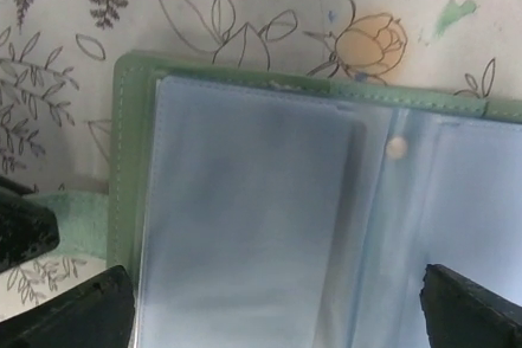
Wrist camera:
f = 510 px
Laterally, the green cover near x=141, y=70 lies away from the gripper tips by 3.7cm left.
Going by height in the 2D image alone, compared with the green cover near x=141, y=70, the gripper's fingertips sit lower.
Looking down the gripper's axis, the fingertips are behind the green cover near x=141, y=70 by 3.9cm.
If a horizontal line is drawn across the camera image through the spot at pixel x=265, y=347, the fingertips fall above it.
